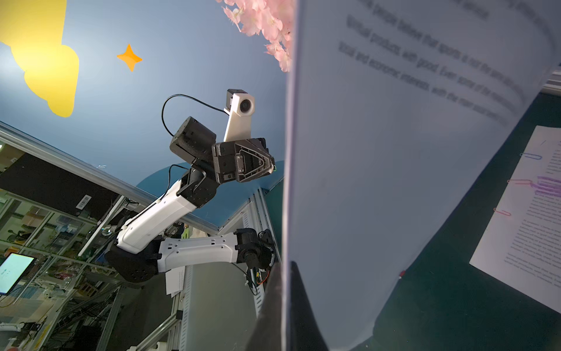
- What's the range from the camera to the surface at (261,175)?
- 33 centimetres
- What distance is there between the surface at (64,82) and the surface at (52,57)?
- 6 centimetres
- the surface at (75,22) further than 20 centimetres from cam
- Yes
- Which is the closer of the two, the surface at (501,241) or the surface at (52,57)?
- The surface at (501,241)
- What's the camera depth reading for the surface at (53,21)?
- 49 centimetres
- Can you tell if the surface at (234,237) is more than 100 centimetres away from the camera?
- No
